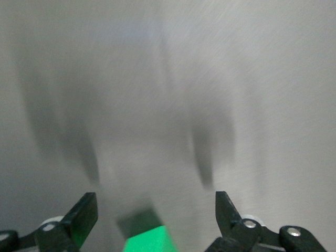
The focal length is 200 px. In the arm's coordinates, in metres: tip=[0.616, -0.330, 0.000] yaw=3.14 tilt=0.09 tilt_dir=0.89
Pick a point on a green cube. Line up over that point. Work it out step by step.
Green cube: pixel (151, 241)
Going straight down, the gripper lands at: (158, 198)
Offset right in the picture ~ -0.006 m
Offset up in the picture ~ -0.032 m
Picture right, in the arm's axes = (cos(yaw), sin(yaw)) = (cos(3.14), sin(3.14)) = (-1.000, 0.002)
Picture up, in the arm's axes = (-sin(yaw), cos(yaw)) = (-0.002, -1.000)
Move = offset right * picture right + offset up * picture up = -0.006 * (-1.000, 0.002) + (-0.032) * (-0.002, -1.000) = (0.006, 0.032) m
Target = tip + move = (0.616, -0.330) + (0.006, 0.032) = (0.622, -0.298) m
Length of the move = sqrt(0.006**2 + 0.032**2) = 0.033 m
Already lined up (within 0.02 m)? 0.033 >= 0.02, so no
